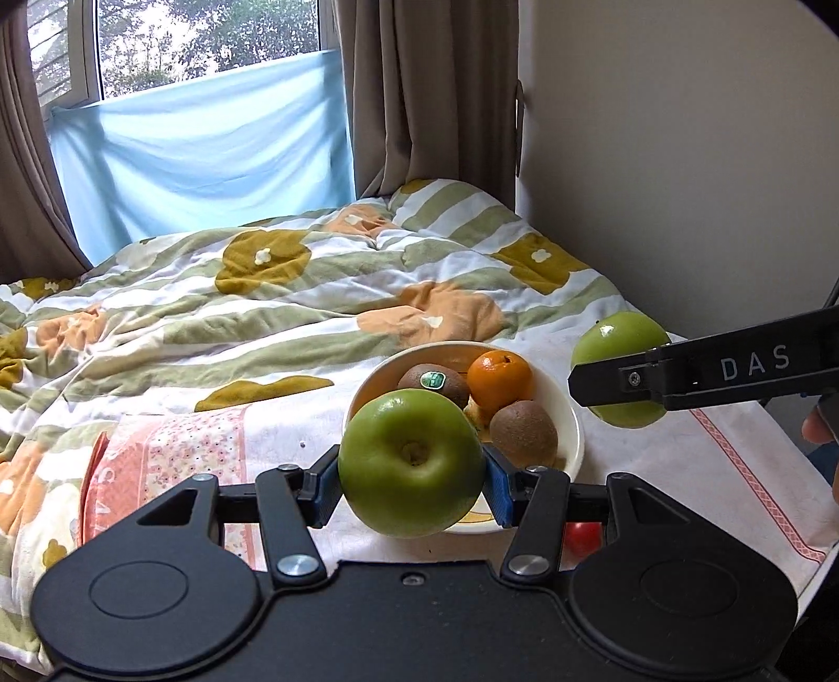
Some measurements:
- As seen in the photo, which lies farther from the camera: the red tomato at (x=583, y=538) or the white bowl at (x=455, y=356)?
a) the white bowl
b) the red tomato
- a
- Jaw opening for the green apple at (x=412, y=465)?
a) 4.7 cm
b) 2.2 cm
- a
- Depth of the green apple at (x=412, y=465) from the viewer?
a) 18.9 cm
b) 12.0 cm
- b
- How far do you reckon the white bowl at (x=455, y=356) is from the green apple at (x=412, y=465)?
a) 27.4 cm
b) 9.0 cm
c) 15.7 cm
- a
